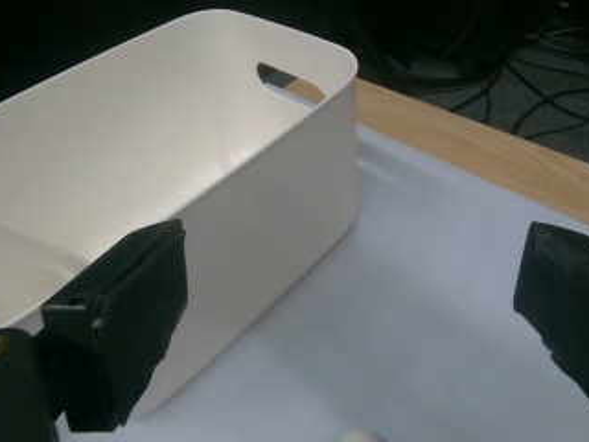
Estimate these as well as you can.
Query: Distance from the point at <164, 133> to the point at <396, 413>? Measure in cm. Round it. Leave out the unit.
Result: 29
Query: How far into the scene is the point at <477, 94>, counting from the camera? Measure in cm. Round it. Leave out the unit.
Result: 147
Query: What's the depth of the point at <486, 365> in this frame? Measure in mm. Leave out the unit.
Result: 256
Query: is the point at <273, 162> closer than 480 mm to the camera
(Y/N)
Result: Y
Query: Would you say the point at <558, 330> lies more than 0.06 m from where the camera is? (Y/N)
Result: Y
